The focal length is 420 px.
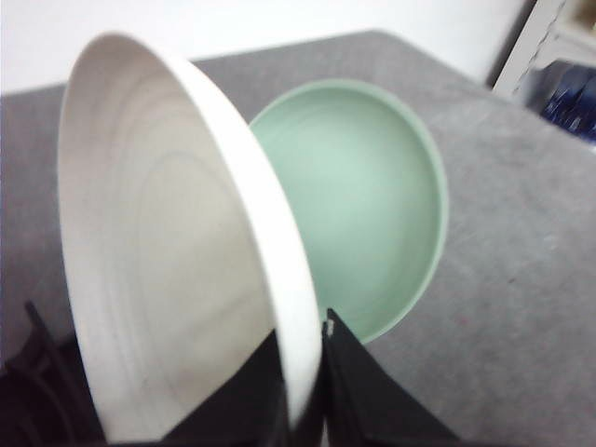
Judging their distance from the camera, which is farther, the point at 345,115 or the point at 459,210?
the point at 459,210

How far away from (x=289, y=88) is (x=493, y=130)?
32.9cm

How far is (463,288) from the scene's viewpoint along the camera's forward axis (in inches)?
16.97

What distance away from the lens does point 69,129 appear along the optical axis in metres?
0.191

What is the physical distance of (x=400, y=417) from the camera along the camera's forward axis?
74 millimetres

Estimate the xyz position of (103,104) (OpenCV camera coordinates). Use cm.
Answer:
(-8.4, -4.8, 17.2)

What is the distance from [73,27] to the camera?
1.728 ft

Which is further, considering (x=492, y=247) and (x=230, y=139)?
(x=492, y=247)

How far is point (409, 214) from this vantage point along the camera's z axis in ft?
0.999

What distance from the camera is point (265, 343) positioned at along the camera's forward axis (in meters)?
0.102

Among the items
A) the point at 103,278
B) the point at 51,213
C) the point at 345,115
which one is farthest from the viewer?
the point at 51,213

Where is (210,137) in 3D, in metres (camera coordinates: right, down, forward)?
(-0.033, -0.028, 0.139)

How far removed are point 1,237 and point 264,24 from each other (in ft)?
1.719

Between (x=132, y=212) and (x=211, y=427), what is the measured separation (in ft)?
0.476

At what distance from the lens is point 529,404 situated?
35.3 cm

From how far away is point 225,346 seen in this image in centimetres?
16.0

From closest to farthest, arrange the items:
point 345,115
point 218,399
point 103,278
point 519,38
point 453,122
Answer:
point 218,399 → point 103,278 → point 345,115 → point 453,122 → point 519,38

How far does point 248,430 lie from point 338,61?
75.6 centimetres

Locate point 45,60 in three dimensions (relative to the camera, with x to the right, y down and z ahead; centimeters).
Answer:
(-33.0, -20.3, 52.9)

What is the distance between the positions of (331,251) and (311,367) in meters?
0.248

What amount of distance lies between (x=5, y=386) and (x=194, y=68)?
0.297 meters

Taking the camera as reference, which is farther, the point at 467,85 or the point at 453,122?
the point at 467,85

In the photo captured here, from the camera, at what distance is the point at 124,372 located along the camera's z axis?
8.23 inches
